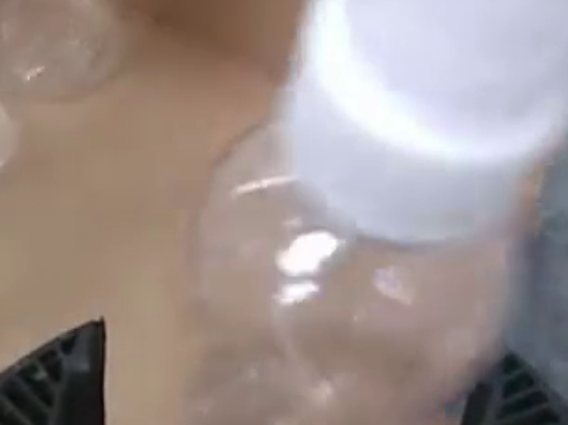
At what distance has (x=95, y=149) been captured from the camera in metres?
0.215

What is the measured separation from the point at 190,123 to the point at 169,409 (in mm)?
79

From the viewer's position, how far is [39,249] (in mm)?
199

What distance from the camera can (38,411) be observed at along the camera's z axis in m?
0.106

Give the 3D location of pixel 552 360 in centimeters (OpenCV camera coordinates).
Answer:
(6.3, 3.5, 20.8)

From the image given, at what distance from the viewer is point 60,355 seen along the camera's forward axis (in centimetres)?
11.4

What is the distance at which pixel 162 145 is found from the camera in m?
0.220

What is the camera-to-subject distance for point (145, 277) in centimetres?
20.0

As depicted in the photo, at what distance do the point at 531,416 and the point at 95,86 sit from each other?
0.502 ft

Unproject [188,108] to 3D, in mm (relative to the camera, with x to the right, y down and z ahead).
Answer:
(-26, -29, 227)

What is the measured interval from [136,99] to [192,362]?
76 millimetres

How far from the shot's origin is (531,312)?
0.702 ft

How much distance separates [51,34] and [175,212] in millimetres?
65

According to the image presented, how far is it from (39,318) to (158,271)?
0.099 feet

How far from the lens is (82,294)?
19.5cm

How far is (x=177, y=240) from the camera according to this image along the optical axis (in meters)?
0.207

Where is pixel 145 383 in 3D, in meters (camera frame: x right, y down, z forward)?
(-0.031, 0.038, 0.187)
